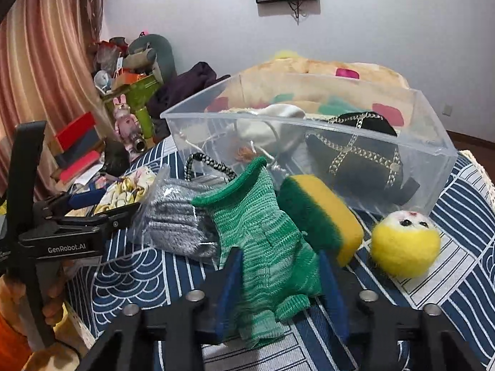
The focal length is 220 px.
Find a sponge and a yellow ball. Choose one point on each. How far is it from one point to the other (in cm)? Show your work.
Sponge: at (316, 211), depth ≈ 12.1 cm
Yellow ball: at (406, 241), depth ≈ 10.9 cm
Offset across the image ≈ 5.4 cm
Depth offset = 12.1 − 10.9 = 1.2 cm
Total distance = √(offset across the image² + depth offset²) = √(5.4² + 1.2²) = 5.5 cm
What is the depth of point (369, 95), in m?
0.238
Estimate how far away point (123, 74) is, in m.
1.046
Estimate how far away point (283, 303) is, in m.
0.113
